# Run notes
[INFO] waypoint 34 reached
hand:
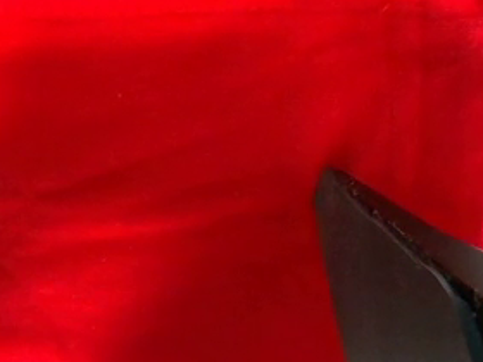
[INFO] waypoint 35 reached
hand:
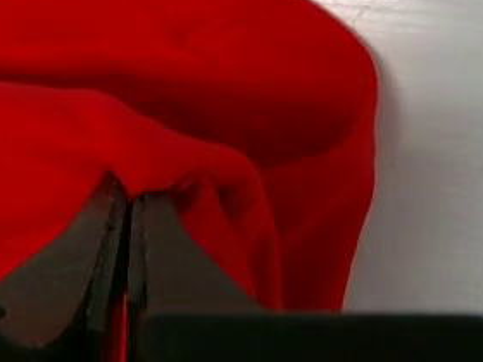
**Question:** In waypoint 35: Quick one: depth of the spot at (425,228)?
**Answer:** 8.6 in

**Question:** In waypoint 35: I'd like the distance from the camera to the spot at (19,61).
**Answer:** 9.3 in

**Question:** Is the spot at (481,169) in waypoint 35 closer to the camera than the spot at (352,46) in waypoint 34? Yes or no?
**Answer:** No

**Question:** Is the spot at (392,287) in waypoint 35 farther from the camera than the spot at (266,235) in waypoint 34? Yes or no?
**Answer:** Yes

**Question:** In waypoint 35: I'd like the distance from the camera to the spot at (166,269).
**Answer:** 3.6 in

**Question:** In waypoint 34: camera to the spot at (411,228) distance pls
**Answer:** 4.4 in

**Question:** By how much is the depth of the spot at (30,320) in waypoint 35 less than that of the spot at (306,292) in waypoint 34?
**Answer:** 3.8 in

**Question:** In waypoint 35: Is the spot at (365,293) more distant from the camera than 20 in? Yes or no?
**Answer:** No

